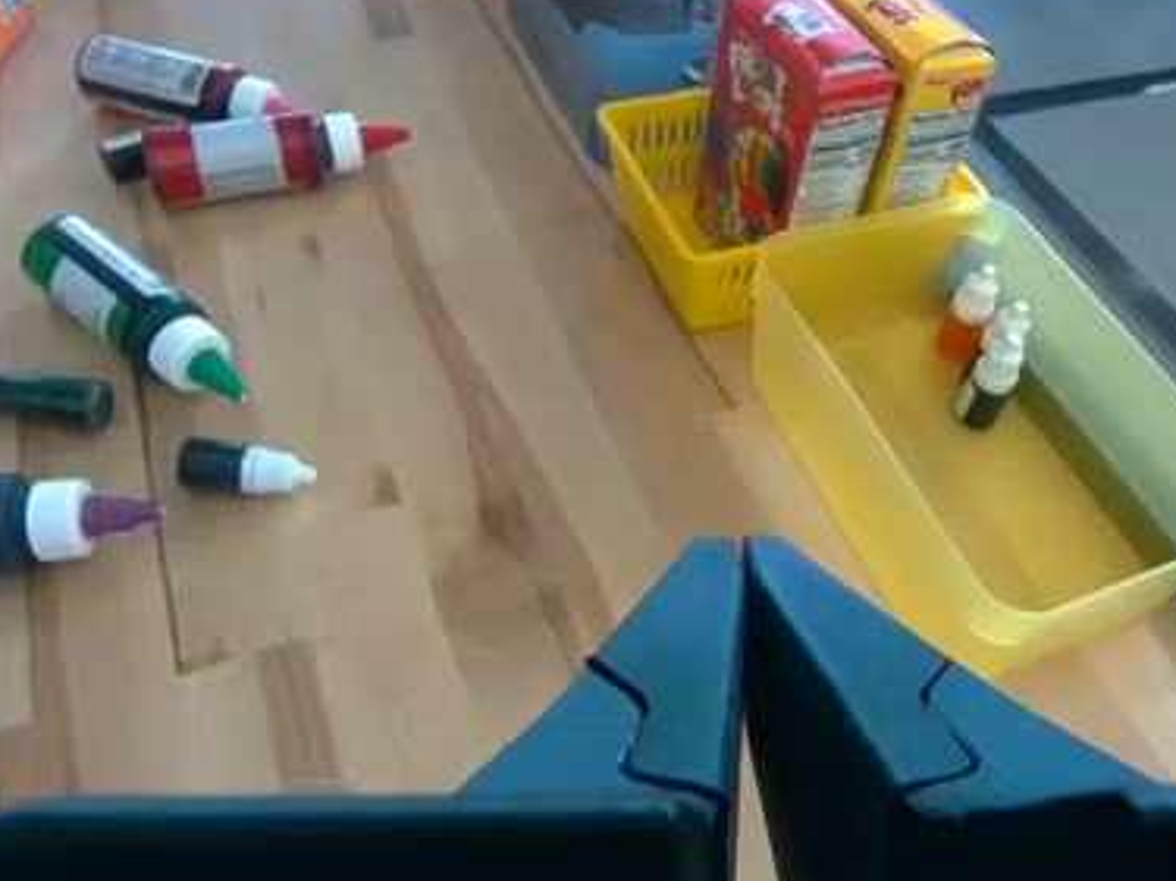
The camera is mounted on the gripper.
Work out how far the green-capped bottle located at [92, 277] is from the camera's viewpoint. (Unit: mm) Its depth is about 401 millimeters.
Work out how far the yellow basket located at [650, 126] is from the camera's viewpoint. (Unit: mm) Its depth is about 481 millimeters.
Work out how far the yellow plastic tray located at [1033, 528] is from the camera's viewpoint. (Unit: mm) Its depth is about 411 millimeters.
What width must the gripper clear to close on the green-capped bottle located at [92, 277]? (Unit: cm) Just about 3.1 centimeters.
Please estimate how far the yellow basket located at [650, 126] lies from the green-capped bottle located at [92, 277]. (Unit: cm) They're about 24.8 centimeters apart.
